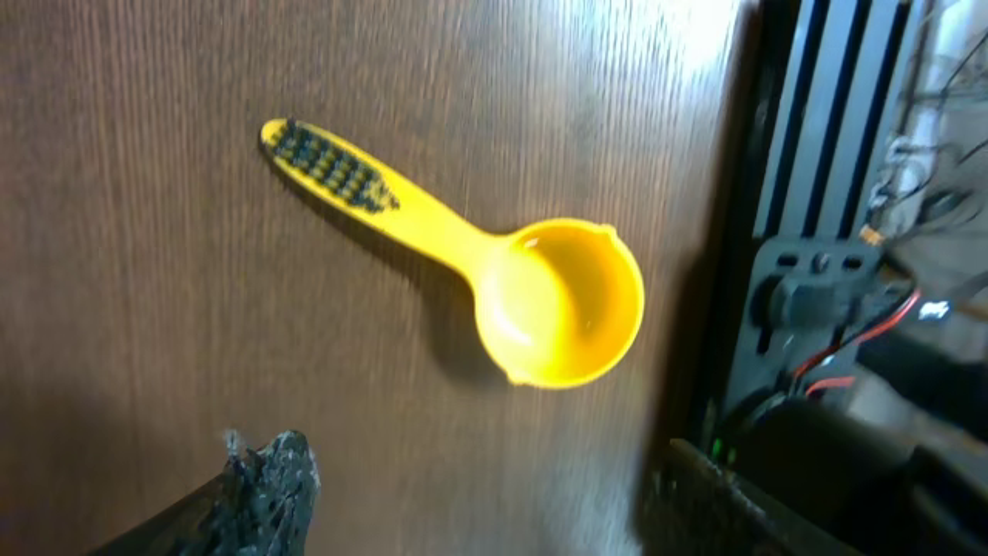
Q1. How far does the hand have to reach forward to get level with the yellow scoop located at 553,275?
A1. 0.13m.

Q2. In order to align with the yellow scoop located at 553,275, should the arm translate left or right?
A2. Right.

